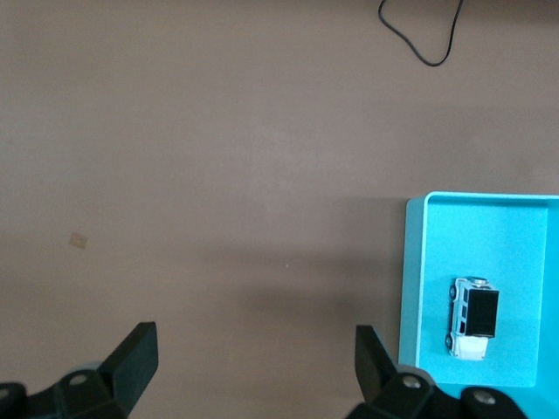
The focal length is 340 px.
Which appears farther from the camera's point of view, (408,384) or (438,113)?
(438,113)

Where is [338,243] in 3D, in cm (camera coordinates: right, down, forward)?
(9.1, 5.3, 54.0)

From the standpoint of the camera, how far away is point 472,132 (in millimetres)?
526

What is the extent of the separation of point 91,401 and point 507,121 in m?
0.622

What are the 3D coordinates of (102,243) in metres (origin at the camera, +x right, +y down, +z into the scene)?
(-0.295, 0.053, 0.554)

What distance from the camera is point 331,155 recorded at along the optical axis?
0.535m

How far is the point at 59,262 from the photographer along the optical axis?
0.558m

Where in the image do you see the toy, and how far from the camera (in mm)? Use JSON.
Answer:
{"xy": [472, 318], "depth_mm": 488}

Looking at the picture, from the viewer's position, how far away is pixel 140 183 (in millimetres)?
548

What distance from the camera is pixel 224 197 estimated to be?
0.544m

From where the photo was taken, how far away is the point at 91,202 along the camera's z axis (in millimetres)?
553

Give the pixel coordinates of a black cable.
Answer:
[410, 42]

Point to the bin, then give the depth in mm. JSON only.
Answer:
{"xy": [410, 288], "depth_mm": 495}

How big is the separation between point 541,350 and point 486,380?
0.098m

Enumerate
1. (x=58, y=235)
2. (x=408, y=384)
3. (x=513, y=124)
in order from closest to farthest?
1. (x=408, y=384)
2. (x=513, y=124)
3. (x=58, y=235)

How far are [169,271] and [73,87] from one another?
339 mm

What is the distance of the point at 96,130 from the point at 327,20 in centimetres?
41.1

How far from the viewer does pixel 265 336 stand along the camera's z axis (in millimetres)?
550

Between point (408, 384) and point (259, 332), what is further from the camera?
point (259, 332)

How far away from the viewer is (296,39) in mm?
531
